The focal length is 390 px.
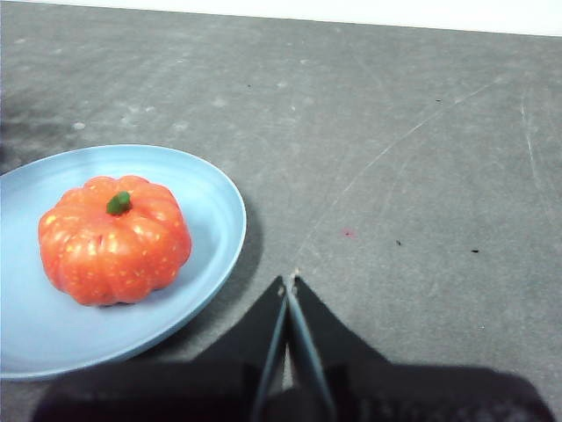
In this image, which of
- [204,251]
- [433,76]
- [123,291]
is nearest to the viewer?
[123,291]

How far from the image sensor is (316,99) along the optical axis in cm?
45.7

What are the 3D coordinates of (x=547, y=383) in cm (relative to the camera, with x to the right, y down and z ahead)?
(13.7, 9.2, 20.9)

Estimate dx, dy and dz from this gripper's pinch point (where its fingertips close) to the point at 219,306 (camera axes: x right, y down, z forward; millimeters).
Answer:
(-42, 33, 109)

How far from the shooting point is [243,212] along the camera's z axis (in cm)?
27.1

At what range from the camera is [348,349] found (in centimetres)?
8.4

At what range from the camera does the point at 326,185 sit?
33.6 cm

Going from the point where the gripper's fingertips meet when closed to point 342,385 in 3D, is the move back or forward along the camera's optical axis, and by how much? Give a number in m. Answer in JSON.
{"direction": "back", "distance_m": 0.071}

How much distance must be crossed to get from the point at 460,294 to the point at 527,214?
108mm

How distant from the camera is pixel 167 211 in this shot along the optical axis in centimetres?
22.8

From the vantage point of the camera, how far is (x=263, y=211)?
1.018ft

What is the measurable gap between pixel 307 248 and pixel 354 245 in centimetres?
3.3

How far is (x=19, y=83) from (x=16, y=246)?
297 mm

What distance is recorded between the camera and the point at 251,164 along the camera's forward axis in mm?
358

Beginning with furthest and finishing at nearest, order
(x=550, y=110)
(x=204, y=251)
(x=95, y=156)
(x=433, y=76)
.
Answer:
(x=433, y=76) → (x=550, y=110) → (x=95, y=156) → (x=204, y=251)

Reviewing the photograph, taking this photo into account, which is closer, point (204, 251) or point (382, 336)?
point (382, 336)

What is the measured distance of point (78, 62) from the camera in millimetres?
524

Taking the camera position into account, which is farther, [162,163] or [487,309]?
[162,163]

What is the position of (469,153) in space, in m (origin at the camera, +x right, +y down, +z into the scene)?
(0.171, -0.053, 0.375)

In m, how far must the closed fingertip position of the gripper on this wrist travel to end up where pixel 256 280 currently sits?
0.13

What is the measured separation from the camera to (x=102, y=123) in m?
0.41

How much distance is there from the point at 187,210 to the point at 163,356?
0.12m

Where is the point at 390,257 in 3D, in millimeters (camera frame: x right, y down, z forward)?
(71, 33, 275)

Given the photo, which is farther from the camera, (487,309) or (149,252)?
(487,309)

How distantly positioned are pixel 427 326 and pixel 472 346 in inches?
1.01

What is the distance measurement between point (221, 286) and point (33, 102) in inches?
14.05

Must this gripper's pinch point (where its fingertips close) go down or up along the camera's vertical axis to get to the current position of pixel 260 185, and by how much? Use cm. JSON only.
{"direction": "up", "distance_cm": 4.7}
